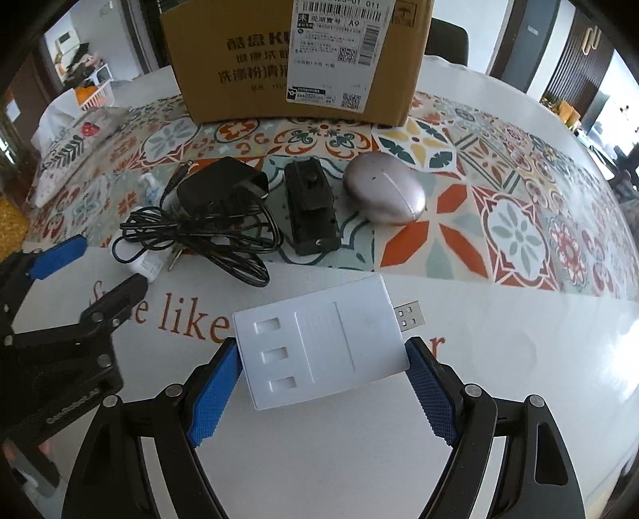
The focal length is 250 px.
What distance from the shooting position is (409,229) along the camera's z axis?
16.3 cm

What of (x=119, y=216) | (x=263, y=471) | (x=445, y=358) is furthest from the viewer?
(x=119, y=216)

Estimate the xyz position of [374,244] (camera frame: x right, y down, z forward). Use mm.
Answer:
(34, -20, 159)

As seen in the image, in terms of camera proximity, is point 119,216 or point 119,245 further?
point 119,216

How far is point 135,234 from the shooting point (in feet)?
0.396

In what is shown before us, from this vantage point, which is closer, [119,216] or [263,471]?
[263,471]

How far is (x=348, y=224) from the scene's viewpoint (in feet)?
0.539

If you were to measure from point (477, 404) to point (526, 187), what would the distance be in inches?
10.28

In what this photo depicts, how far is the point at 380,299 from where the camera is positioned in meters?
0.113

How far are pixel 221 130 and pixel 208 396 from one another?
9.83 inches

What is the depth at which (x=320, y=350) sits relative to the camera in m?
0.105

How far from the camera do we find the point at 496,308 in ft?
0.462

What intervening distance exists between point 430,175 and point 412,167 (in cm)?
1.7

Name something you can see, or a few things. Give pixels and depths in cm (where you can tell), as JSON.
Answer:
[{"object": "white table", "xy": [526, 353], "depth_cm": 12.7}, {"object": "brown cardboard box", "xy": [295, 59]}]

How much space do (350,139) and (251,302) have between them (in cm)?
16.7

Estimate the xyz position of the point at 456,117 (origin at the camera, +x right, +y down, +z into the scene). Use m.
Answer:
(0.172, -0.202, 0.235)

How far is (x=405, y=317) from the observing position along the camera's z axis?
0.114m

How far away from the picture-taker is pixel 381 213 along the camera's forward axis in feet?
0.483
